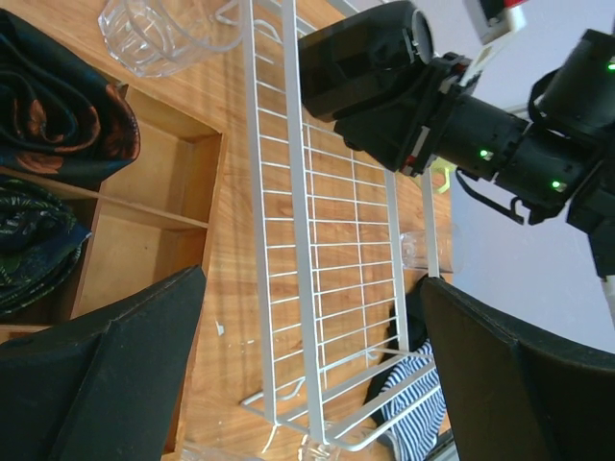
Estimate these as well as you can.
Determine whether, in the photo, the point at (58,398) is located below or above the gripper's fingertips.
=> Below
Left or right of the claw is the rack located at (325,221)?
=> Right
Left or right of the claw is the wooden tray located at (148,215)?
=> Left
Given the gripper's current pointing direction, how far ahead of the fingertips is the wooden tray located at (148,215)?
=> 10.1 centimeters
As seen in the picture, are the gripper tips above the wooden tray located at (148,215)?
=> No
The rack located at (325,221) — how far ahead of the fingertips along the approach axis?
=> 22.5 centimeters
